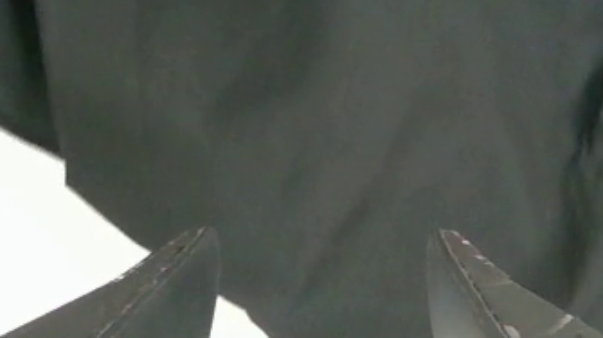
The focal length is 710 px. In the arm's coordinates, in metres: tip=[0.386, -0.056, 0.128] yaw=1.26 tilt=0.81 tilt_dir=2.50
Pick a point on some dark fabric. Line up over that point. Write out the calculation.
Dark fabric: at (305, 9)
Going straight down, the gripper lands at: (244, 173)
Gap right in the picture ≈ 0.022 m
Gap up in the picture ≈ 0.057 m
Picture right, in the arm's axes = (cos(yaw), sin(yaw)) = (cos(1.26), sin(1.26)) = (0.306, 0.952)
Picture up, in the arm's axes = (-sin(yaw), cos(yaw)) = (-0.952, 0.306)
Move = gap right · picture right + gap up · picture up = 0.022 · (0.306, 0.952) + 0.057 · (-0.952, 0.306) = (-0.048, 0.038) m
Goal = tip + move = (0.386, -0.056) + (-0.048, 0.038) = (0.338, -0.018) m
Length of the move = √((-0.048)² + 0.038²) = 0.061 m
Lined up before the move (within 0.02 m)? 0.061 ≥ 0.02, so no
